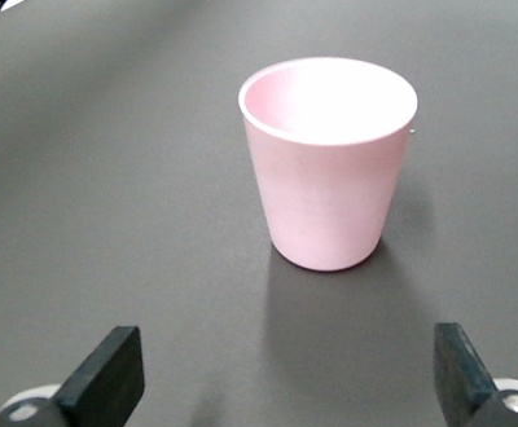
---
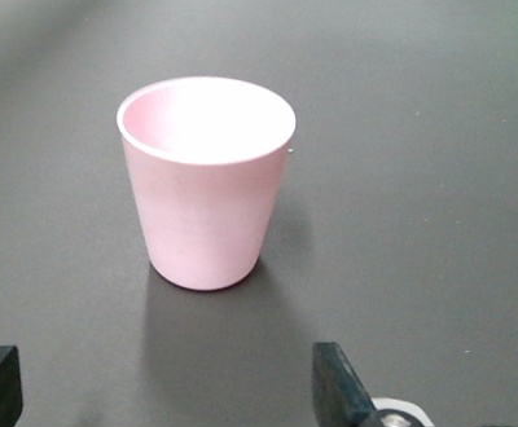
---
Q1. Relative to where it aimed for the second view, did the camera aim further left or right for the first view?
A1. left

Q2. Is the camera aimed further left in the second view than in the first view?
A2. no

